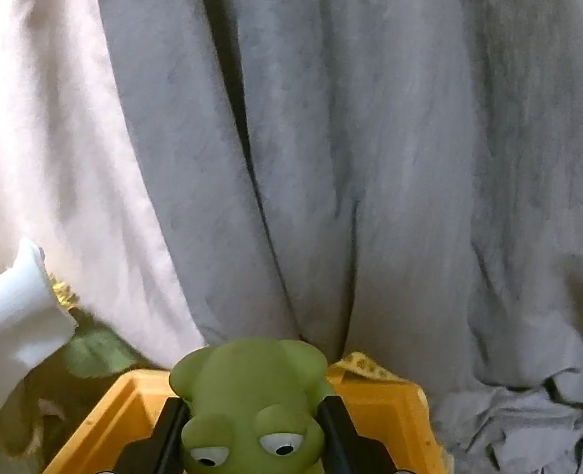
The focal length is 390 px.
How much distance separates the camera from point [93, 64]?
38.9 cm
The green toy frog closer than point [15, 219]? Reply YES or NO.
YES
